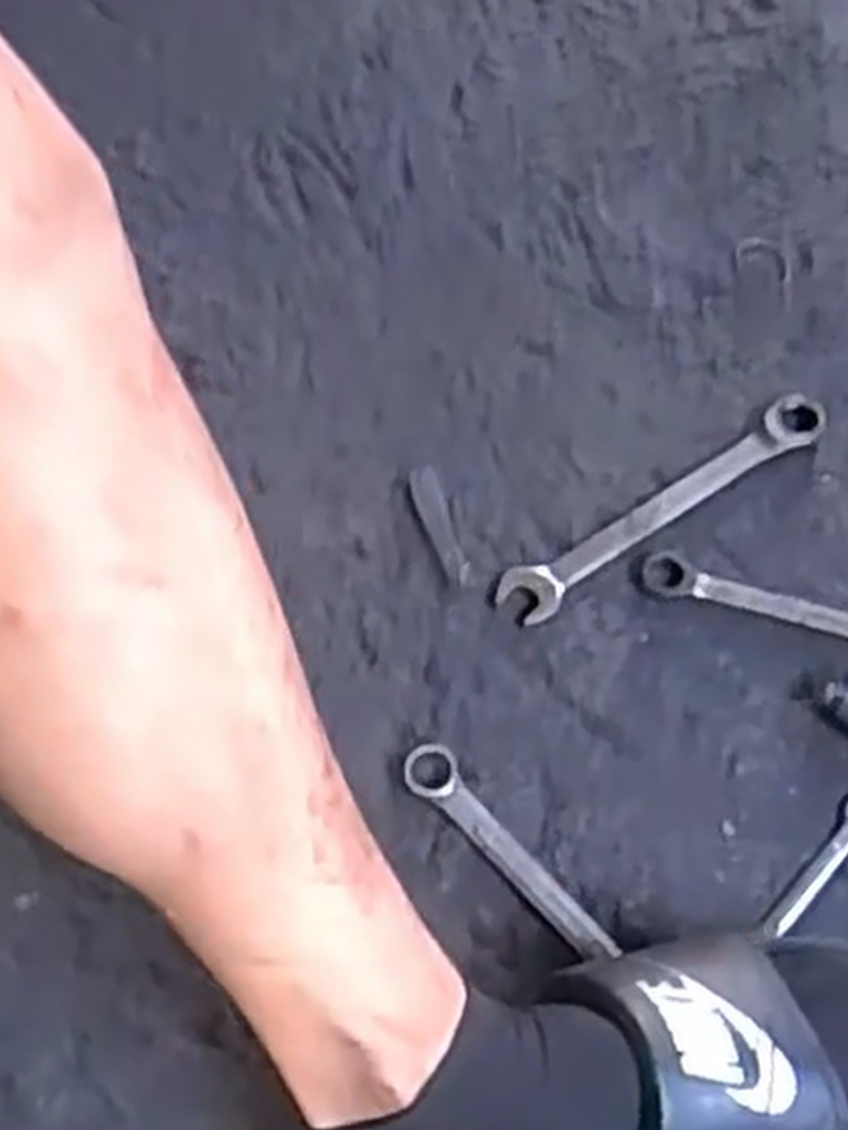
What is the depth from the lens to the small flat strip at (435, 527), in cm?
77.3
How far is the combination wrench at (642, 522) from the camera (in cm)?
78.8
